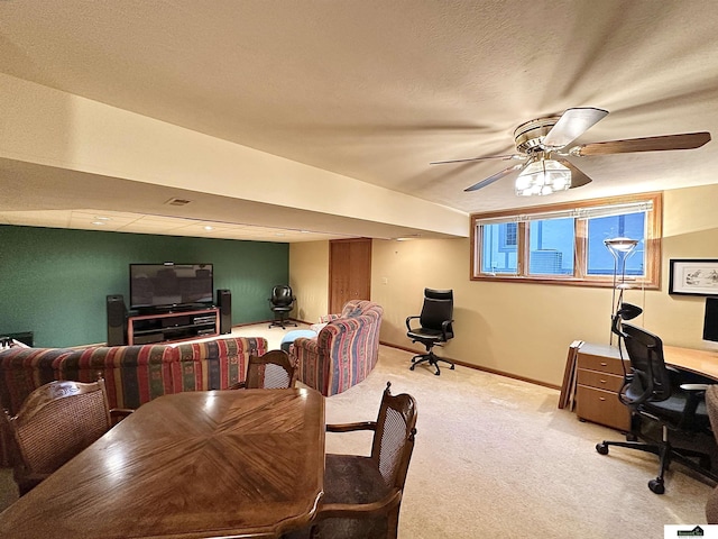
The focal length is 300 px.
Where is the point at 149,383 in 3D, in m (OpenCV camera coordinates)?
(-1.53, 0.83, 2.18)

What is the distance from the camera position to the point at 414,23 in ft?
3.29

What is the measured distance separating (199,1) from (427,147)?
4.78 ft

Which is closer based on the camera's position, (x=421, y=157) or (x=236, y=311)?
(x=421, y=157)

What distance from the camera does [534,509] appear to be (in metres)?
1.85

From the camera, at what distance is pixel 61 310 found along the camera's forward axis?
5.02 m

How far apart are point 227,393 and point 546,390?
373cm

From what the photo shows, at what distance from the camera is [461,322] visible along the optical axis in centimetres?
461

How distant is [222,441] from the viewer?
125 cm

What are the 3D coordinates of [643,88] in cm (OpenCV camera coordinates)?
(128, -81, 134)

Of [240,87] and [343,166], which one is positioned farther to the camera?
[343,166]

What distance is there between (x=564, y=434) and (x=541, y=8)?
3185 mm

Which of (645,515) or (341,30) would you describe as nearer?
(341,30)

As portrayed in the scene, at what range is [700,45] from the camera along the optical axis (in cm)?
108

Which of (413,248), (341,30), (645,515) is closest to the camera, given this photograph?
(341,30)

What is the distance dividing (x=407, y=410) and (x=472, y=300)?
141 inches

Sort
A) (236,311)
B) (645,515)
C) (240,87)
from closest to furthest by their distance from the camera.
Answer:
(240,87) < (645,515) < (236,311)

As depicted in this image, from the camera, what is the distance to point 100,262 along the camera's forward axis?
5395mm

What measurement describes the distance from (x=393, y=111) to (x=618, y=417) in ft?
10.9

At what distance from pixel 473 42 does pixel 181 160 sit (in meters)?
1.64

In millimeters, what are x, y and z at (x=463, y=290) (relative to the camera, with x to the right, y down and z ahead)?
(1619, 320, 4602)

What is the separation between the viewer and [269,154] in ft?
7.10

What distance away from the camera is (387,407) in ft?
4.78
